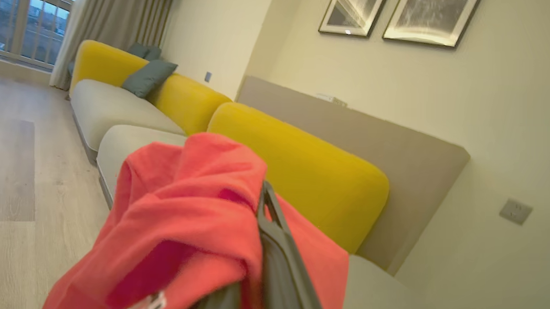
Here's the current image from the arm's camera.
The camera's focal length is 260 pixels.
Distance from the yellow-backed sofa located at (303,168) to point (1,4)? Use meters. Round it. About 3.79m apart.
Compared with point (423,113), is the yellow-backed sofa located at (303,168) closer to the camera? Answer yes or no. Yes
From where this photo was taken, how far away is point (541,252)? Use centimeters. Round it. Maybe 105cm.
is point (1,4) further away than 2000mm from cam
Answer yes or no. Yes
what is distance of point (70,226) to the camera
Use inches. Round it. The depth is 39in.
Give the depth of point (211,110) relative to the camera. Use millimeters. Looks like 1869mm.
